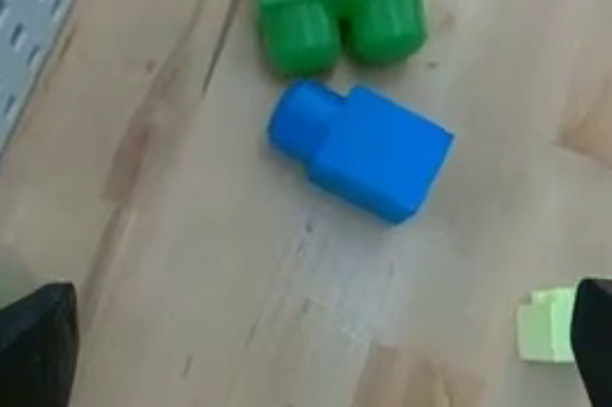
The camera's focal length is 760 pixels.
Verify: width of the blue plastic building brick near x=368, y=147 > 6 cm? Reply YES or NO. NO
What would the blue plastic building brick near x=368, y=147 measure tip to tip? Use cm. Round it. Roughly 6 cm at its longest.
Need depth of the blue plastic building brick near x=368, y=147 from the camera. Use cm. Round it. The depth is 25 cm.
